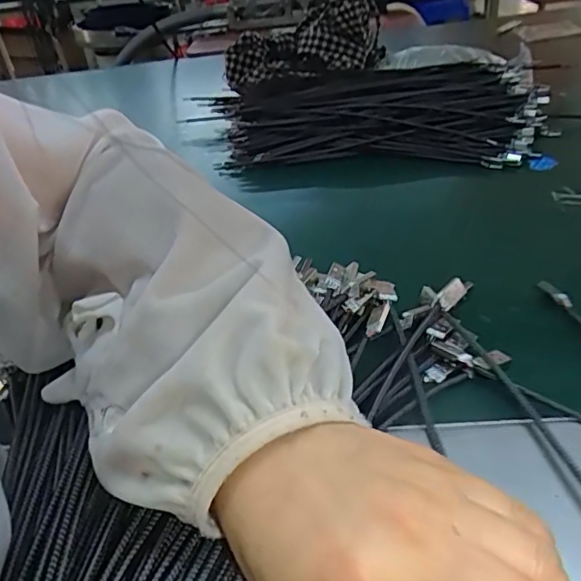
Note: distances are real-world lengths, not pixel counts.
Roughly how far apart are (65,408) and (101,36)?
956mm

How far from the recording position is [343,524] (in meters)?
0.164

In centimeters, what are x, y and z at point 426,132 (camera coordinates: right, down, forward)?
(12.9, -15.1, 51.2)

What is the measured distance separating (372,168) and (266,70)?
0.714ft

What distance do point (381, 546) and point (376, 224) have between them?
39.4 centimetres

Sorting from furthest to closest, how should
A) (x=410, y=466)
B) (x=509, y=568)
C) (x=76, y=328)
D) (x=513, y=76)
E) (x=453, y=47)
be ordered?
(x=453, y=47)
(x=513, y=76)
(x=76, y=328)
(x=410, y=466)
(x=509, y=568)

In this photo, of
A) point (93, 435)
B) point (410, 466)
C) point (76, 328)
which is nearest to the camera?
point (410, 466)

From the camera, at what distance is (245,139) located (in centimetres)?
57.3

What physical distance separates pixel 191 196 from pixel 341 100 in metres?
0.330

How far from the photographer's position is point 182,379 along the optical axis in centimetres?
19.8

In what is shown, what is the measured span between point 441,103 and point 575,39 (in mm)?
168

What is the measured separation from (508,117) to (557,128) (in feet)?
0.143

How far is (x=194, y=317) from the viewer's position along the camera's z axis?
8.77 inches

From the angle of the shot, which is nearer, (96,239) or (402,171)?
(96,239)

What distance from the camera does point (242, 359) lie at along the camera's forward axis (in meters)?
0.199

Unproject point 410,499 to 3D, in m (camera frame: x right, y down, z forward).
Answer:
(0.038, 0.066, 0.171)

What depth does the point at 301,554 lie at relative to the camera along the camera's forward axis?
0.164 metres

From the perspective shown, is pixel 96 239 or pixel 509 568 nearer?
pixel 509 568

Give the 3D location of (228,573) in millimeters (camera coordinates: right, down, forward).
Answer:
(-24, 109, 207)

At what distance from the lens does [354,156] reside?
0.541 m

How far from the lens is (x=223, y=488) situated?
19.1 centimetres

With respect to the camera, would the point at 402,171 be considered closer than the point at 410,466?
No

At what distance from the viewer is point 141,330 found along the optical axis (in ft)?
0.751
